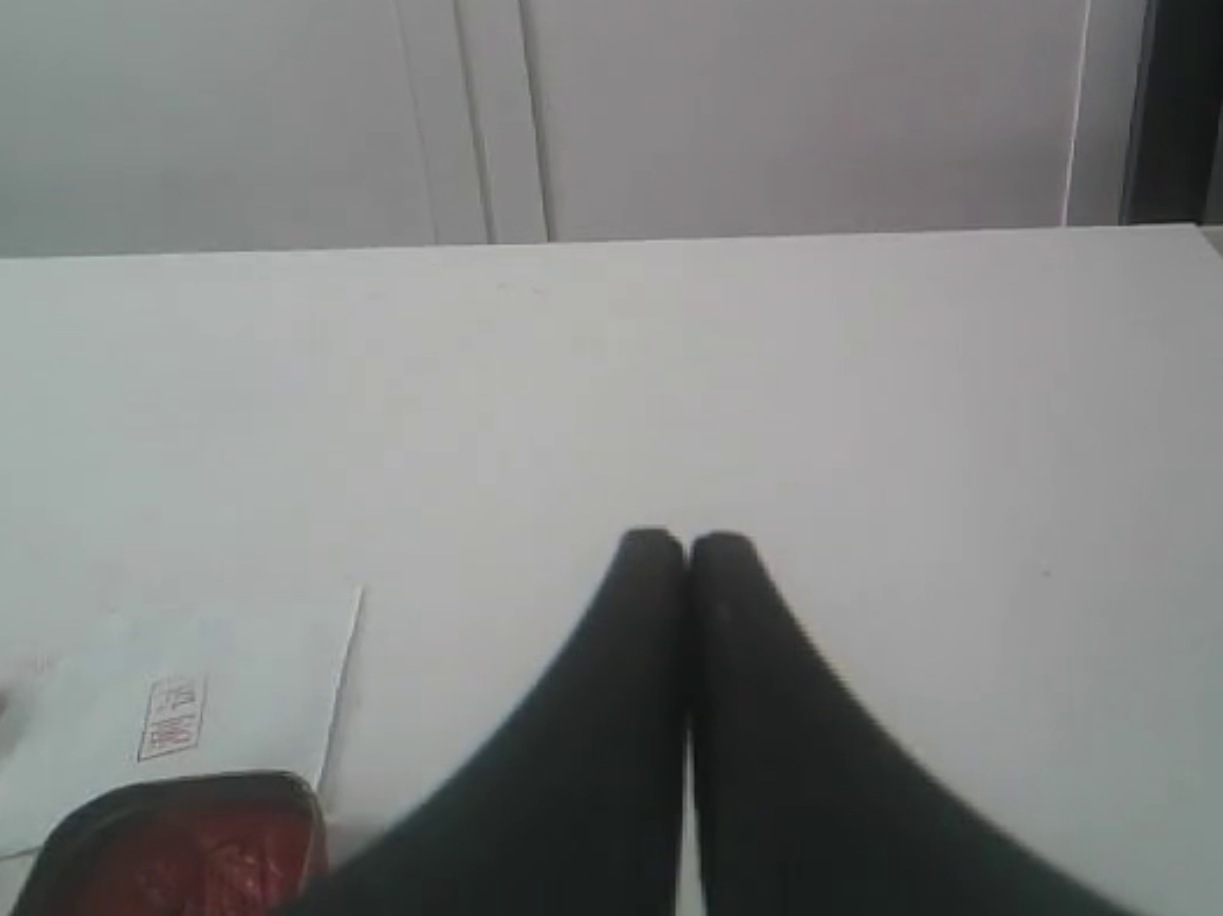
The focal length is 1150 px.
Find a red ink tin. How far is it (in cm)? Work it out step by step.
Position in the image: (173, 849)
Edge pixels: (45, 843), (322, 843)
Size in the image = 322 - 45 = 277 px
Physical size ≈ 8.4 cm
Distance = focal length · physical size / size in the image = 1150 · 8.4 / 277 = 34.9 cm
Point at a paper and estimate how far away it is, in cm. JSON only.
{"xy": [182, 714], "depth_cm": 41.9}
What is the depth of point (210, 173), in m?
0.887
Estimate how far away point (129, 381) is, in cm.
63.1
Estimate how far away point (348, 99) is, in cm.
85.7
